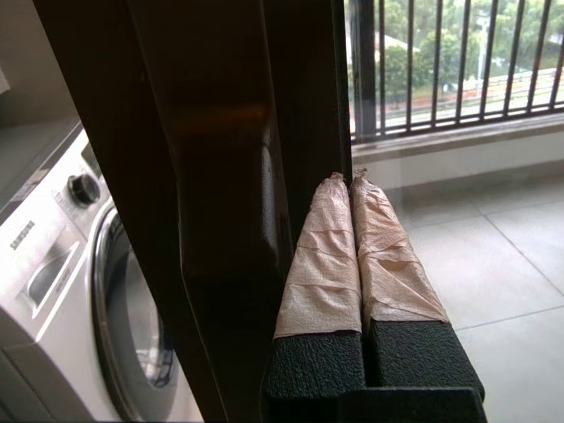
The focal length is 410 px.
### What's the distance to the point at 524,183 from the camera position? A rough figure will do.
Approximately 85 in.

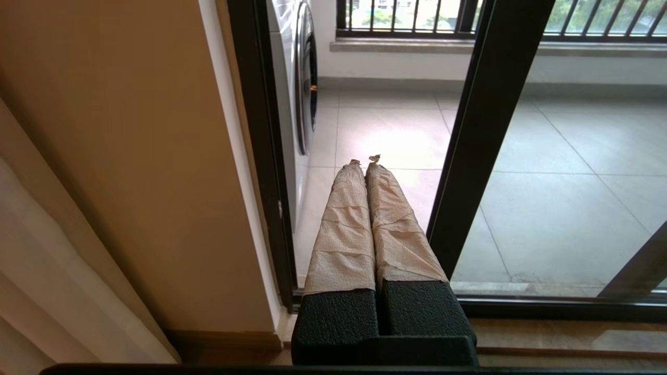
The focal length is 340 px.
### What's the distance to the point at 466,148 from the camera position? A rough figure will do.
Approximately 24 in.

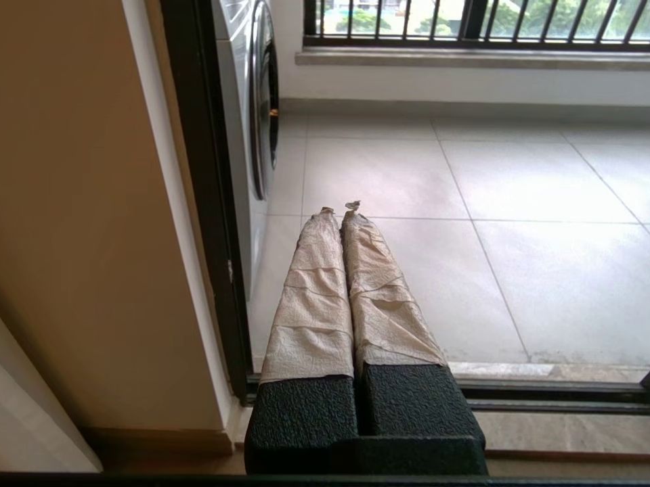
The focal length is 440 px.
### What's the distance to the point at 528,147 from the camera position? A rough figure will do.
Approximately 84 in.

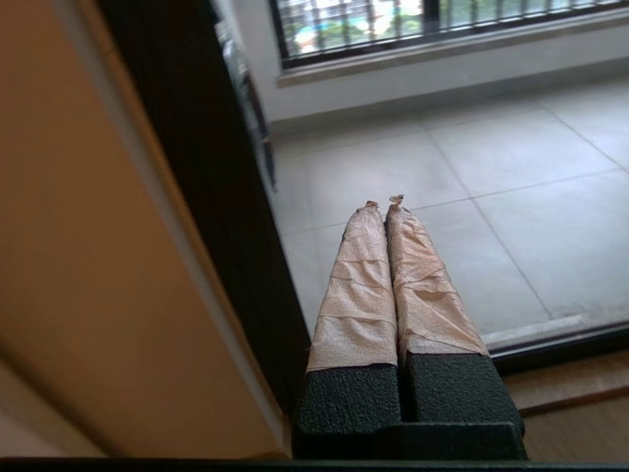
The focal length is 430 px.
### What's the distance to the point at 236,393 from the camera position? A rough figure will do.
Approximately 29 in.

